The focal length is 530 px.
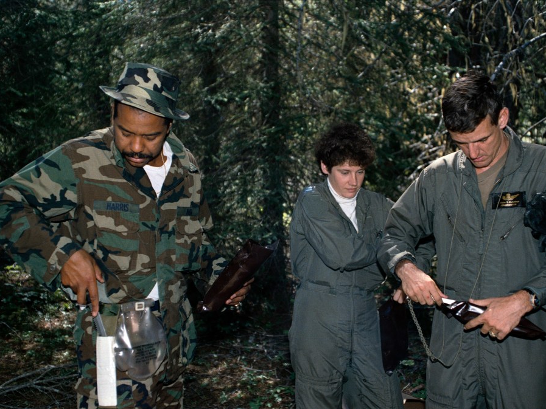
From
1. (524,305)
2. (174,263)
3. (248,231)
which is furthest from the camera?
(248,231)

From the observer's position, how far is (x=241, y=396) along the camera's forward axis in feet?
16.9

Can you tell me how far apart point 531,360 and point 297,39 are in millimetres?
4493

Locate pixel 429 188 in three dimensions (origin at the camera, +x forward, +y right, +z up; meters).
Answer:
(2.92, 0.86, 0.09)

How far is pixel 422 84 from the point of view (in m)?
6.18

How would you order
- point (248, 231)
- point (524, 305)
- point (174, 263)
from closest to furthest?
point (524, 305)
point (174, 263)
point (248, 231)

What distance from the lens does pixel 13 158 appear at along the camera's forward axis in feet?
25.0

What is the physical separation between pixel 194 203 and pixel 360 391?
1.56 meters

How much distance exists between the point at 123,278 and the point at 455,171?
1.83 meters

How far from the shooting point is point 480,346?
8.65 ft

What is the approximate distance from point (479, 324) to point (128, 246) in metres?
1.77

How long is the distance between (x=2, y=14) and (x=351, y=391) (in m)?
6.64

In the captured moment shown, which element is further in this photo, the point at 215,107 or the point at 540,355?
the point at 215,107

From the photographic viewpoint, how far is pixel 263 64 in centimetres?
635

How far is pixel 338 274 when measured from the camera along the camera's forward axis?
11.1 ft

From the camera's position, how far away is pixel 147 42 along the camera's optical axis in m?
6.35

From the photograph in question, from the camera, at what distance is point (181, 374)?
9.94 feet

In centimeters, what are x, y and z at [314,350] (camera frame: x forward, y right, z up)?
(328, 26, -90)

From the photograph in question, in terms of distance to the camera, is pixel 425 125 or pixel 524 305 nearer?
pixel 524 305

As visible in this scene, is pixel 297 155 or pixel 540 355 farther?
pixel 297 155

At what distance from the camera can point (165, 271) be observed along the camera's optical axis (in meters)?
2.85

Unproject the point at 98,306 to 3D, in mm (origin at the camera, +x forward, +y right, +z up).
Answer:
(2625, -856, -503)

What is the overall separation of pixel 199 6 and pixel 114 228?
433cm
